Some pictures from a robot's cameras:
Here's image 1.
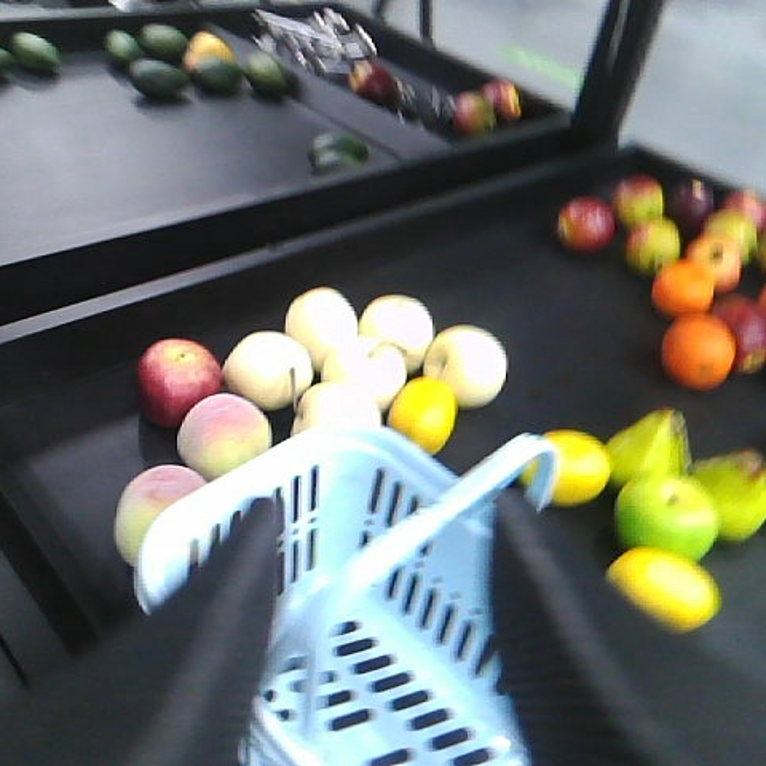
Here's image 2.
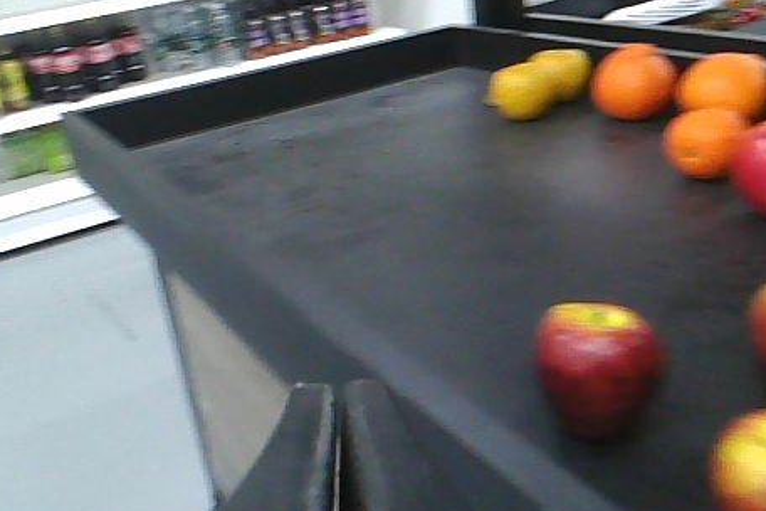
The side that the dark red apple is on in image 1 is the left.
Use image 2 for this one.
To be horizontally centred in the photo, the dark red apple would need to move left.
